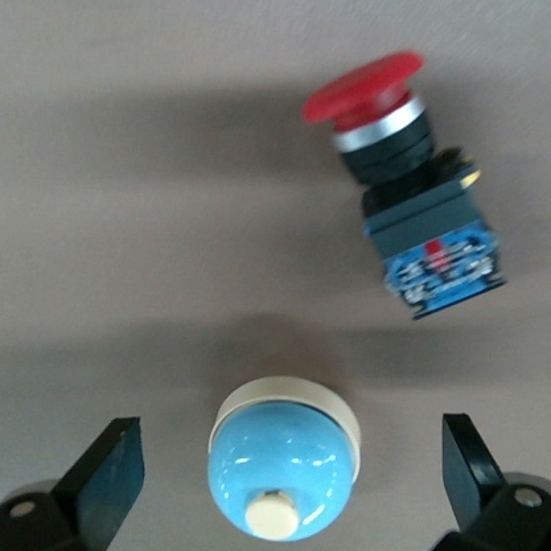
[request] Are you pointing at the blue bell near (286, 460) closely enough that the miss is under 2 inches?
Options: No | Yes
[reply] Yes
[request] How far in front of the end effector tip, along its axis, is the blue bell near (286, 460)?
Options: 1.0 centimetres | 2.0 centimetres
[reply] 2.0 centimetres
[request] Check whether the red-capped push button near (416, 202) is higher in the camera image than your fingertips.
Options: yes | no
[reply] yes
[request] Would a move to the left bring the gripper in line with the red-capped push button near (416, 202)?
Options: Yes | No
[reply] No
